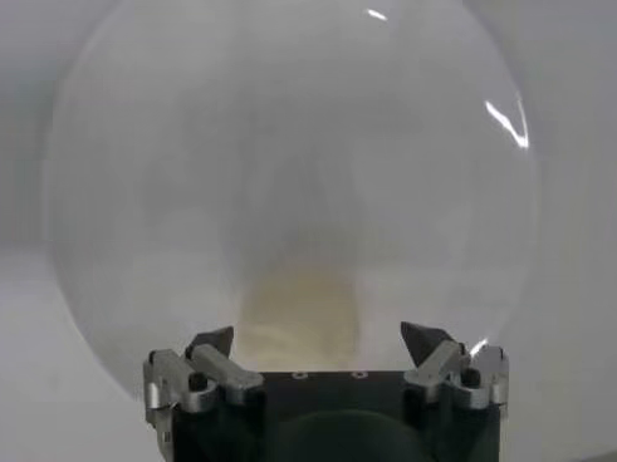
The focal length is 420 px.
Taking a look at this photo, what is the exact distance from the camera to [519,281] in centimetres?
30.0

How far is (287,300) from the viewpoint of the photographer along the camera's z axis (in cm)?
27.1

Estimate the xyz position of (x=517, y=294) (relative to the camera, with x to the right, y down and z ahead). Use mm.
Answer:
(151, 46, 300)

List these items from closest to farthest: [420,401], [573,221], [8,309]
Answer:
[420,401], [8,309], [573,221]

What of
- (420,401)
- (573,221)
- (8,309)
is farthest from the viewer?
(573,221)

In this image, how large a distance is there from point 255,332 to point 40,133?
170 millimetres

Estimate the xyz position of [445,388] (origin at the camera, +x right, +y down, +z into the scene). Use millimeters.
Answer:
(51, 59, 154)

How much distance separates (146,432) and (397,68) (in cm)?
28.0

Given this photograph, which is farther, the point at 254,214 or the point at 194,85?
the point at 254,214

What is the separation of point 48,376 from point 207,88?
0.628ft

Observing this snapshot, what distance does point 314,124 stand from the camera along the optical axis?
0.264 metres

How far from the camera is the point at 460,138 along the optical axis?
0.933 ft

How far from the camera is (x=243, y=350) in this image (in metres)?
0.264

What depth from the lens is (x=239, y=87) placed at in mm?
245

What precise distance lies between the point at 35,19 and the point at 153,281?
156mm

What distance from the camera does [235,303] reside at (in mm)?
261

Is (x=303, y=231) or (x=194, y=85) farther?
(x=303, y=231)

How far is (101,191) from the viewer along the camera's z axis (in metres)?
0.226

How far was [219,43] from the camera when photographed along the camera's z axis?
234mm

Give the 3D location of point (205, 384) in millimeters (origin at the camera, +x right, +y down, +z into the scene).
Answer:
(-38, 56, 149)

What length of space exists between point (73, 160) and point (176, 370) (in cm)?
13.2

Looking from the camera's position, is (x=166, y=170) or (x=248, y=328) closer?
(x=166, y=170)

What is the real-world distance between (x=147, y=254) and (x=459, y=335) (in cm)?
21.9
